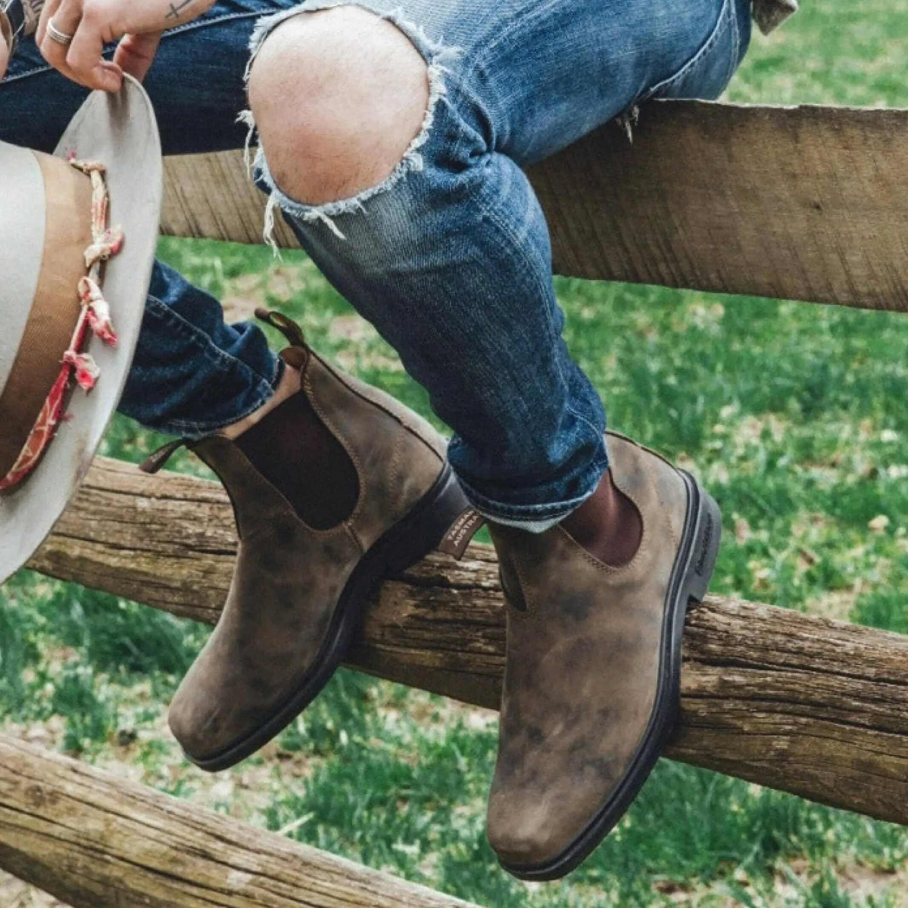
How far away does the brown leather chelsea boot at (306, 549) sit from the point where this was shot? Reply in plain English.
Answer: Looking through the camera, the brown leather chelsea boot at (306, 549) is about 140 centimetres away.
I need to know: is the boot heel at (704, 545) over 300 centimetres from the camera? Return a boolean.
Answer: false
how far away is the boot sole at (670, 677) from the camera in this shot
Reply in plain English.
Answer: Looking through the camera, the boot sole at (670, 677) is about 129 centimetres away.
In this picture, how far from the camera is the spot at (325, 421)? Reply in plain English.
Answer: From the lens, the spot at (325, 421) is about 141 centimetres away.
